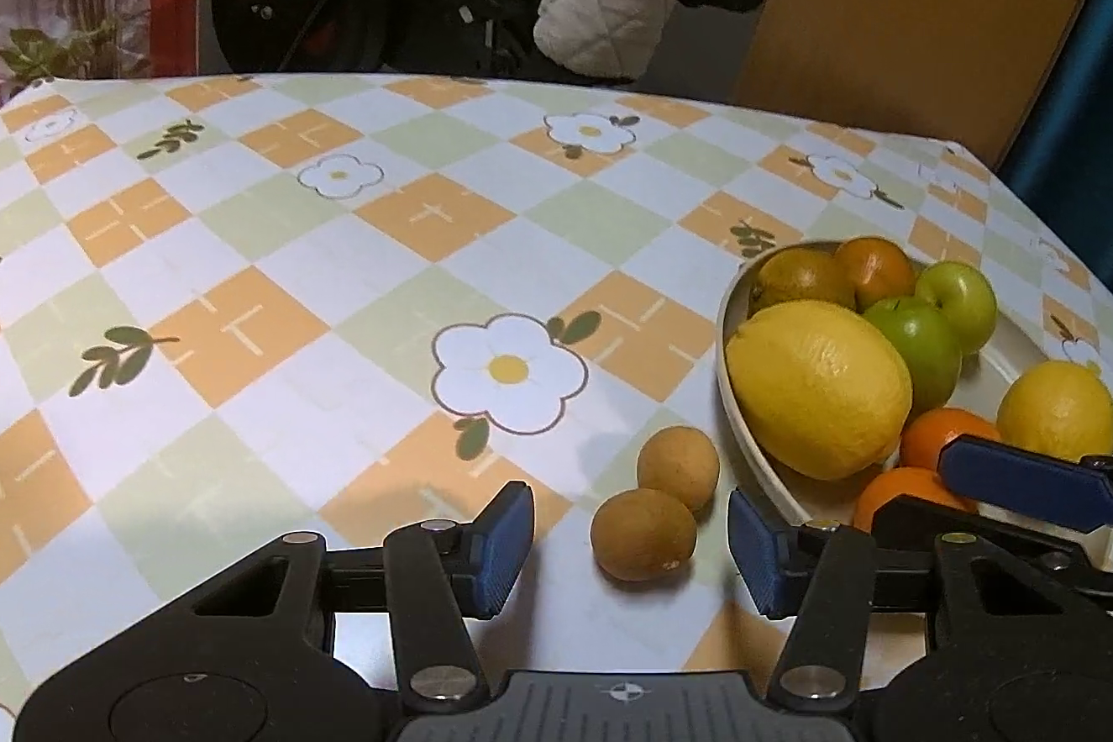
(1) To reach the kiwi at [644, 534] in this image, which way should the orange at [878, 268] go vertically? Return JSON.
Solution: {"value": "down"}
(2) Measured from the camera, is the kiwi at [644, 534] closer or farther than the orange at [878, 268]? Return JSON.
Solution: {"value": "closer"}
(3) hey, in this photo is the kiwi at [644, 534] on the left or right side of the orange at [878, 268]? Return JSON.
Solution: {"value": "left"}
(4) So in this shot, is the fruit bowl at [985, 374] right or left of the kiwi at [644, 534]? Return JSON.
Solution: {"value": "right"}
